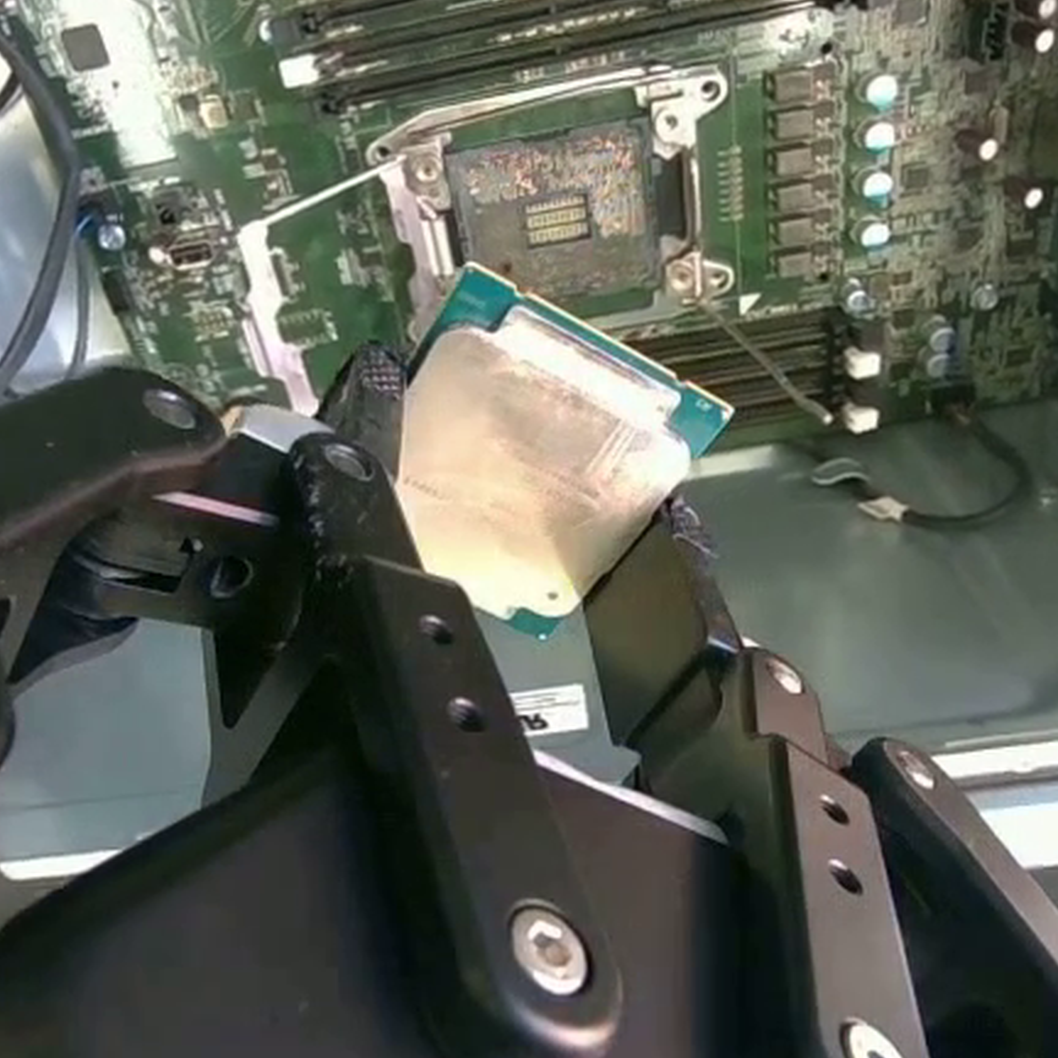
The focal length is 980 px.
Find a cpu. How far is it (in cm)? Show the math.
Position in the image: (542, 473)
Edge pixels: (405, 395), (645, 528)
Size in the image = √((645 − 405)² + (528 − 395)²) = 274 px
Actual size ≈ 4.1 cm
Distance = focal length × actual size ÷ size in the image = 980 × 4.1 ÷ 274 = 14.7 cm
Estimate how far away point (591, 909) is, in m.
0.066
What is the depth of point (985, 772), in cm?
21.2
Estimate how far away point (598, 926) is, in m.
0.065
